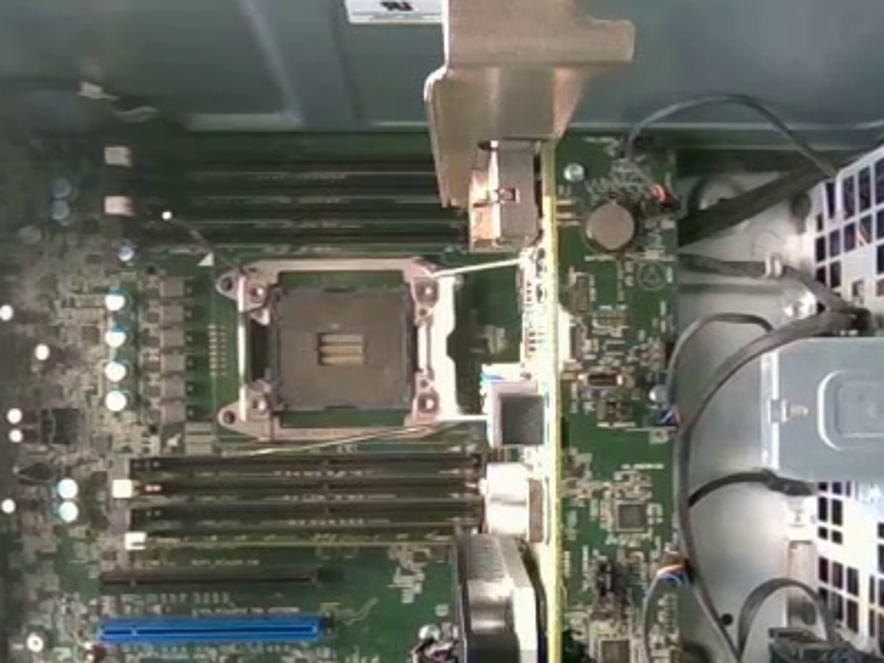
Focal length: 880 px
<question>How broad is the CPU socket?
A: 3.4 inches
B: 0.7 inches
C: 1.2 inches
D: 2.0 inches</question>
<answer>A</answer>
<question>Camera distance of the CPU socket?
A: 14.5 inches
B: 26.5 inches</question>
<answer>A</answer>
